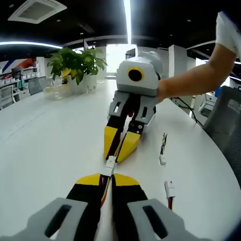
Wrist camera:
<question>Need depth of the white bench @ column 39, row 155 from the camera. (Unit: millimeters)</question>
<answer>143 millimeters from the camera.</answer>
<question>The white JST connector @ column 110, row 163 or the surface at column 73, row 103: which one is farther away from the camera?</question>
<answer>Farther: the surface at column 73, row 103</answer>
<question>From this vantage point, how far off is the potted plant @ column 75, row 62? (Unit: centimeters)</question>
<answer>It's roughly 49 centimeters from the lens.</answer>
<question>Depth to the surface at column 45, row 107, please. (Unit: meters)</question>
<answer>0.40 meters, roughly.</answer>
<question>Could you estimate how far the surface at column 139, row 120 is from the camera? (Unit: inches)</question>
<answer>About 7 inches from the camera.</answer>
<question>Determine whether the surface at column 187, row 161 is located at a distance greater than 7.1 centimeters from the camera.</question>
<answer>yes</answer>
